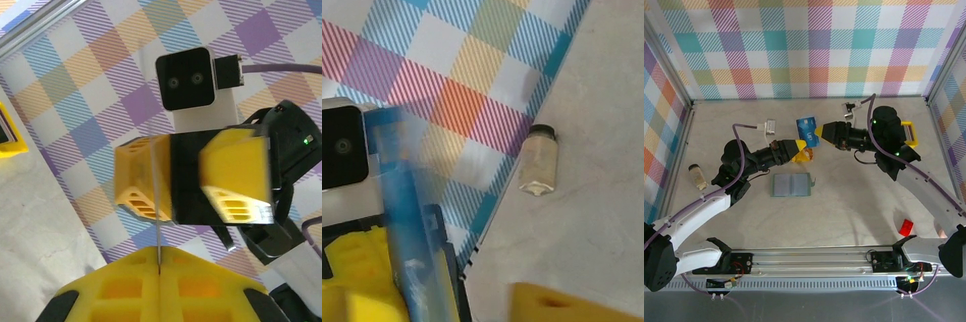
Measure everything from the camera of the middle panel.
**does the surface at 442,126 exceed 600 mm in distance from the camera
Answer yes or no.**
Yes.

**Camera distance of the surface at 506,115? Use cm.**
About 80.8 cm.

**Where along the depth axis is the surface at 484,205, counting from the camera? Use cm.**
About 83.8 cm.

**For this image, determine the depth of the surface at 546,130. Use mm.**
About 651 mm.

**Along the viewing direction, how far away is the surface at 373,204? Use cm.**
About 20.4 cm.

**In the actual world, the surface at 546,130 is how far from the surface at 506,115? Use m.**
About 0.171 m.

